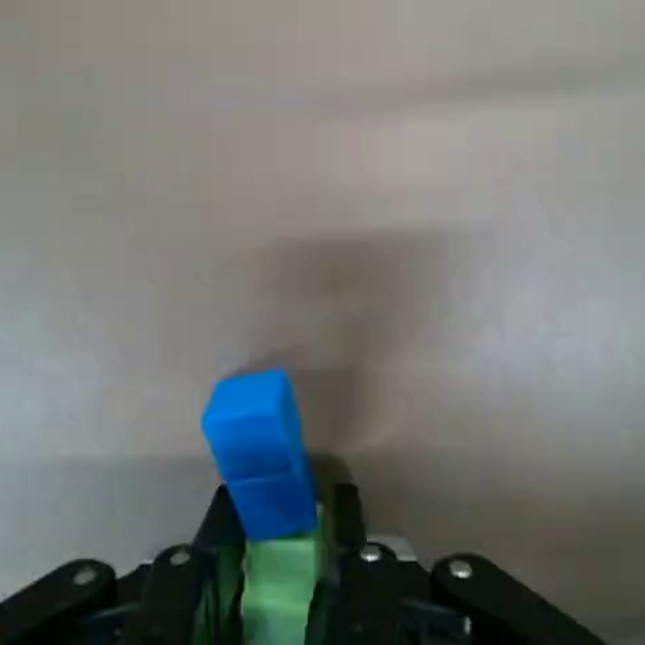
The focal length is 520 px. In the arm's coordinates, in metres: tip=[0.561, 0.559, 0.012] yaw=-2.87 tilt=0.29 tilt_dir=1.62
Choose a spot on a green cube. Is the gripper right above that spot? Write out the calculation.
Green cube: at (277, 578)
Going straight down, the gripper lands at: (291, 507)
Error right in the image ≈ 0.000 m
Error up in the image ≈ 0.005 m (as if seen from straight overhead; perspective puts the point's pixel below the landing spot)
Image right, in the arm's axes = (cos(yaw), sin(yaw)) = (cos(-2.87), sin(-2.87)) = (-0.963, -0.268)
Image up, in the arm's axes = (-sin(yaw), cos(yaw)) = (0.268, -0.963)
Move = error right × image right + error up × image up = 0.000 × (-0.963, -0.268) + 0.005 × (0.268, -0.963) = (0.001, -0.005) m
Goal = tip + move = (0.561, 0.559) + (0.001, -0.005) = (0.562, 0.554) m
Length of the move = √(0.001² + (-0.005)²) = 0.005 m
Lined up (within 0.02 m)? 0.005 < 0.02, so yes
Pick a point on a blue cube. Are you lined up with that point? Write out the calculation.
Blue cube: at (258, 452)
Going straight down, the gripper lands at: (291, 507)
Error right in the image ≈ -0.003 m
Error up in the image ≈ 0.037 m
Image right, in the arm's axes = (cos(yaw), sin(yaw)) = (cos(-2.87), sin(-2.87)) = (-0.963, -0.268)
Image up, in the arm's axes = (-sin(yaw), cos(yaw)) = (0.268, -0.963)
Move = error right × image right + error up × image up = -0.003 × (-0.963, -0.268) + 0.037 × (0.268, -0.963) = (0.013, -0.035) m
Goal = tip + move = (0.561, 0.559) + (0.013, -0.035) = (0.574, 0.524) m
Length of the move = √(0.013² + (-0.035)²) = 0.037 m
Lined up (within 0.02 m)? 0.037 ≥ 0.02, so no
